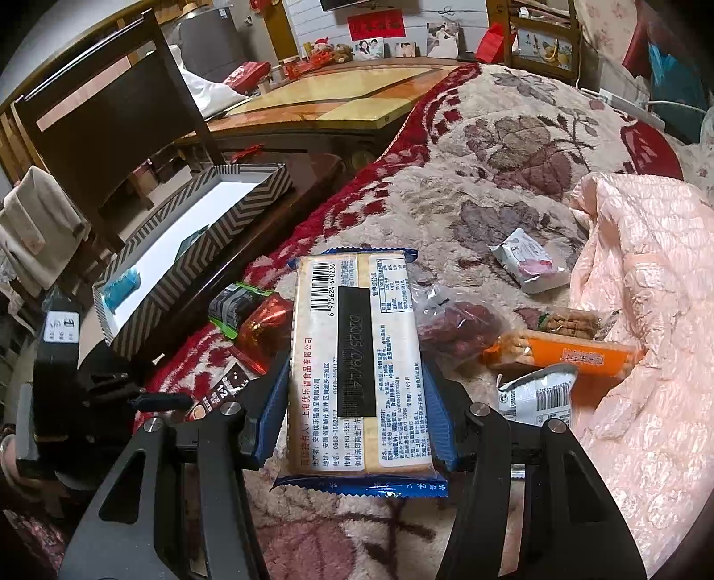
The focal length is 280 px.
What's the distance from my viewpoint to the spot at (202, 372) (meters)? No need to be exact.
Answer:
0.23 m
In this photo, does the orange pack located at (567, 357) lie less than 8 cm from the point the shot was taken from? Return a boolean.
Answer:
false
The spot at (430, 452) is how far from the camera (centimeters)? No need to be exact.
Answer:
9 cm
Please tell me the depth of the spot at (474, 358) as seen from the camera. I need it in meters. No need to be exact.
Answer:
0.18 m
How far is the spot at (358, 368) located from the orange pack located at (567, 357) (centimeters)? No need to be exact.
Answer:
12 cm
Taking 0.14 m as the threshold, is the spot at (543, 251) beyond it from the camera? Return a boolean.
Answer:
true
